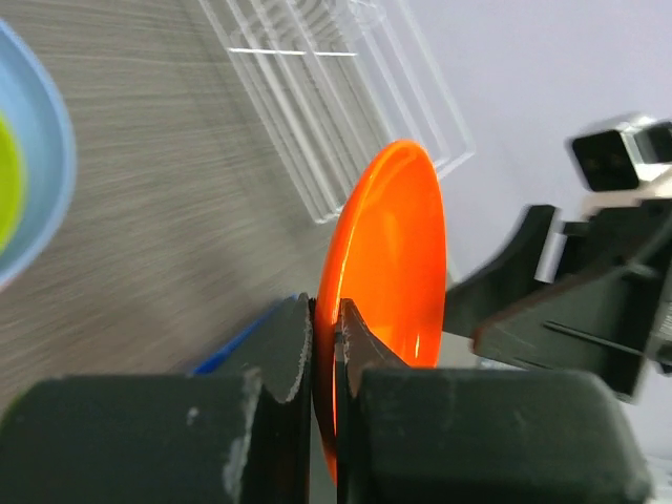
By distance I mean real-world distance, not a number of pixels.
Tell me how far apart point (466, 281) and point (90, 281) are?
24.2 cm

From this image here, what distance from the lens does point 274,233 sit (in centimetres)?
40.6

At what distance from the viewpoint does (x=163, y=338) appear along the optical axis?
0.950 ft

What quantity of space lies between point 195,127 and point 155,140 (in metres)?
0.047

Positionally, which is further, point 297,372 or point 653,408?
point 653,408

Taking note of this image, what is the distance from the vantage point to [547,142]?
25.38 inches

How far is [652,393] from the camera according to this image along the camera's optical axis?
0.633 m

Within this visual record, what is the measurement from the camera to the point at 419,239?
233 millimetres

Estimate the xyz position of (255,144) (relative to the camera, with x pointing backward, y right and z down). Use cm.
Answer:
(-42.8, -8.4, -11.4)

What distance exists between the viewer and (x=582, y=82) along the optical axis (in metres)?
0.597

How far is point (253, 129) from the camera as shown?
432 mm

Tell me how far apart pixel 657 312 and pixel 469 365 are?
0.474 m

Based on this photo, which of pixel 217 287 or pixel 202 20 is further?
pixel 202 20

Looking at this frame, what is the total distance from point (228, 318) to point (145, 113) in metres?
0.182

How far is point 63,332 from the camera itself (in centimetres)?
24.4

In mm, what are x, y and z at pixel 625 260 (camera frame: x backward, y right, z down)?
(-198, 140, 3)

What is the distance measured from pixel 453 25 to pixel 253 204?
19.37 inches

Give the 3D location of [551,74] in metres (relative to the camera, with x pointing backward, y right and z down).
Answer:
(-0.612, 0.322, -0.271)

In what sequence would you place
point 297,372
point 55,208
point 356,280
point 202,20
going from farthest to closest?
point 202,20
point 55,208
point 356,280
point 297,372

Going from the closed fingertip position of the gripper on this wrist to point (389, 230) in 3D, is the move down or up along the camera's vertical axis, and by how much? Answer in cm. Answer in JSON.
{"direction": "up", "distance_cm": 3.1}

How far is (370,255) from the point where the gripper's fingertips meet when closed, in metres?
0.068

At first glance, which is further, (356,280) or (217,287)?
(217,287)

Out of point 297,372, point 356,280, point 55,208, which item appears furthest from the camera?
point 55,208

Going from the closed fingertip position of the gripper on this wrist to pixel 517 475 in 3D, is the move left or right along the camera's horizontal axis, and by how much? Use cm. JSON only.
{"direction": "right", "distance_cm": 1.7}

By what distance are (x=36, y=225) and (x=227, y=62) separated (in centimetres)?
28.6

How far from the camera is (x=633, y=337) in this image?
0.198m

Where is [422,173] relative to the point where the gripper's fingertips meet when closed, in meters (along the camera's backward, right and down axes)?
(-0.058, 0.046, -0.059)
